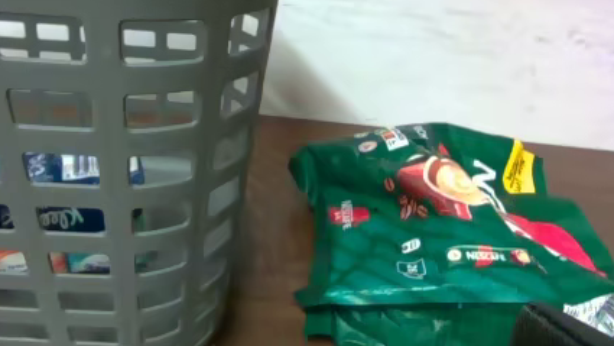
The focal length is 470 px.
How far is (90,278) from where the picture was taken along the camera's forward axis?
18.9 cm

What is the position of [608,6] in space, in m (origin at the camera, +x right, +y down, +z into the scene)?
(0.333, -0.185, 0.555)

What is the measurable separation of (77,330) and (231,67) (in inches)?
6.21

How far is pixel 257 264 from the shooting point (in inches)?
14.55

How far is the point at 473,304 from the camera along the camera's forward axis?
0.949 ft

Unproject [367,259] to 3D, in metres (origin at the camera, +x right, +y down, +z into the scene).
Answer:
(0.038, 0.057, 0.312)

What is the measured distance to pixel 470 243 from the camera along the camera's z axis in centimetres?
29.8

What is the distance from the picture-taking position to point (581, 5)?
21.78 inches

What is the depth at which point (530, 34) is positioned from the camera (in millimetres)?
570

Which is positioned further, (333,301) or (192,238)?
(333,301)

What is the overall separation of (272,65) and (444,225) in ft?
1.150

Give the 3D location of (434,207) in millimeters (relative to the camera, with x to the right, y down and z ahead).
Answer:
(85, 23, 327)

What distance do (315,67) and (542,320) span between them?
1.735 feet

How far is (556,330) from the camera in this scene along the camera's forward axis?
84 millimetres

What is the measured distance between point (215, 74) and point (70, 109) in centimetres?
29.8

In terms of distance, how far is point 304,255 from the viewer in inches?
15.26

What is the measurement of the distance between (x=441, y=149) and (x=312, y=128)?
0.792ft

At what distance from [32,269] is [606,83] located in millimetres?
647

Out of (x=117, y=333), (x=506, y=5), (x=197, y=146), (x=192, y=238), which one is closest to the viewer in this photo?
(x=197, y=146)

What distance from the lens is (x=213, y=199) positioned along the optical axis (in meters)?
0.216

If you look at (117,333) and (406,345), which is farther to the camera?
(406,345)

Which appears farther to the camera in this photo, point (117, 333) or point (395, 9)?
point (395, 9)

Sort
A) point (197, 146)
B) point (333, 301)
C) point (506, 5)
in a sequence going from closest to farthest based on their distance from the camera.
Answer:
point (197, 146) → point (333, 301) → point (506, 5)
